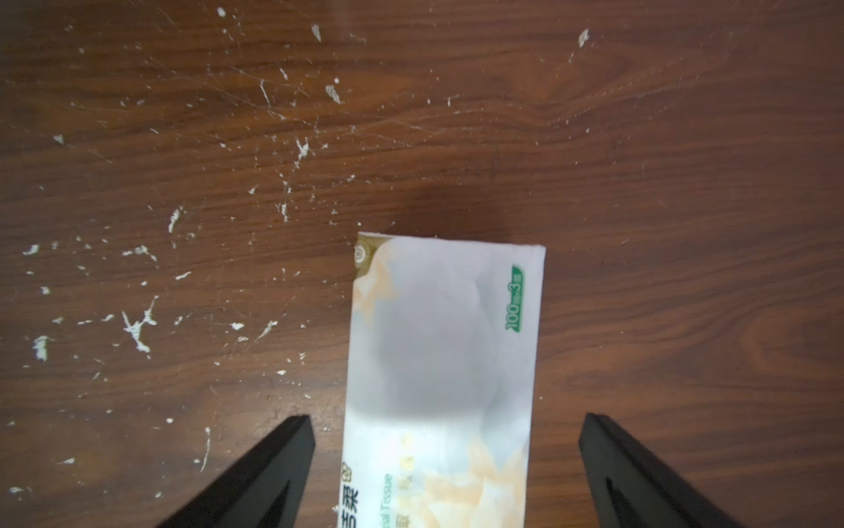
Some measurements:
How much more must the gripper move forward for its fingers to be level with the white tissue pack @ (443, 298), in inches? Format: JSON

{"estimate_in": 2.1}

